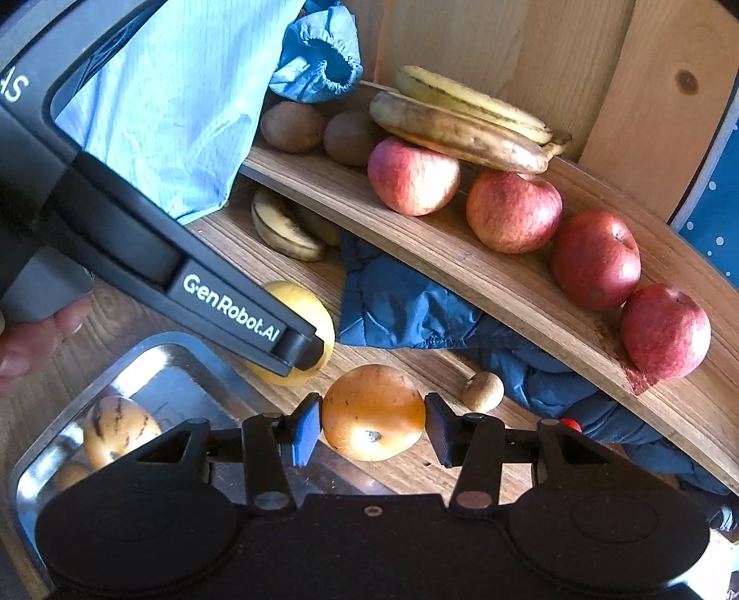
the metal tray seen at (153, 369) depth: 0.21 m
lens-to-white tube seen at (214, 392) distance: not in this picture
